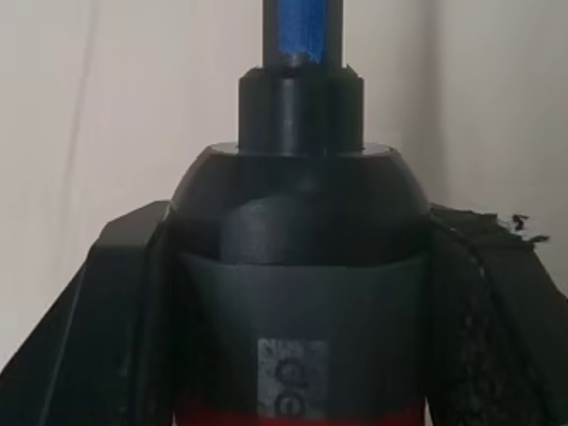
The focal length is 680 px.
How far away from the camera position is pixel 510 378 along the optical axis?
0.07 meters

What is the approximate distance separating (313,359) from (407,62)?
0.07 meters

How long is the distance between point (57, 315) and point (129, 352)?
0.035ft

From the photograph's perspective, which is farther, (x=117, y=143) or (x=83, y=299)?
(x=117, y=143)

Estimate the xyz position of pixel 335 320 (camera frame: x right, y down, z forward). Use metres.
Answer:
(0.006, 0.012, 0.077)

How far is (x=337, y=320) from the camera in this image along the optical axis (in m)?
0.08

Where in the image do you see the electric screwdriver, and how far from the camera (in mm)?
[299,315], 77 mm

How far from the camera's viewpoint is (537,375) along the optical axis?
64mm

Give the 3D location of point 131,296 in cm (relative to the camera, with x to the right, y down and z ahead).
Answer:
(-1.6, 0.9, 7.0)

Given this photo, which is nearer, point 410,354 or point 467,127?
point 410,354

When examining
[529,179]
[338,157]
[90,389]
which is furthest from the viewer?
[529,179]

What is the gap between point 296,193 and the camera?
0.256ft

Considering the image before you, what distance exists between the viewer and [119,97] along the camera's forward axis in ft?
0.62

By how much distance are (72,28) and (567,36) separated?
0.16m

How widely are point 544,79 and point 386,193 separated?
0.04m

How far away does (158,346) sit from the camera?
7.2 centimetres

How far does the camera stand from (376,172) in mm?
83

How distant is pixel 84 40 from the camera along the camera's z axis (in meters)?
0.21
